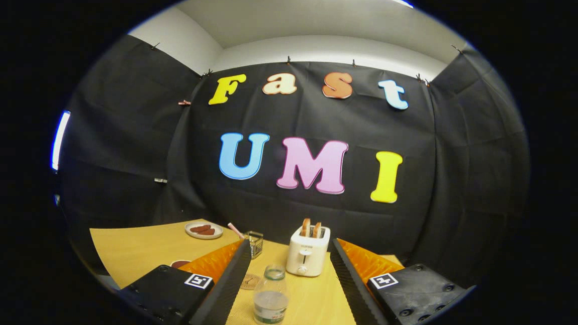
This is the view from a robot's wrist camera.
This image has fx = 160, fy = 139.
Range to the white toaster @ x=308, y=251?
42.1 centimetres

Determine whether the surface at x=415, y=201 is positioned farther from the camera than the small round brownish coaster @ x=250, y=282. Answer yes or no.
yes

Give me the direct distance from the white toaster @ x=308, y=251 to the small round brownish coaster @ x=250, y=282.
20.7 centimetres

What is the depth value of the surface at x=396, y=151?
73.9 centimetres

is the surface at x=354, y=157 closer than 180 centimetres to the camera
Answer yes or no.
yes

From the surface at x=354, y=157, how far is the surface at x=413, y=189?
38.6 centimetres

